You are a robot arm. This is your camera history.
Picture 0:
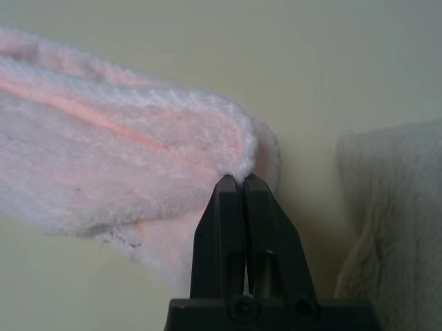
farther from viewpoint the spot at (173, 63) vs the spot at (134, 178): spot at (173, 63)
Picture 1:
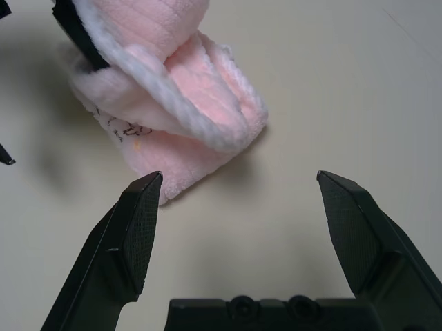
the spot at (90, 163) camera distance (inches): 9
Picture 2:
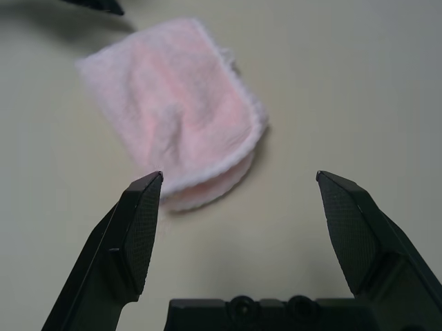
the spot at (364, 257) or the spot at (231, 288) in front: spot at (364, 257)
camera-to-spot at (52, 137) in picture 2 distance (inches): 10
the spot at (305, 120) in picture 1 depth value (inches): 11
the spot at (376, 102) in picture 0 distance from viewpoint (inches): 7
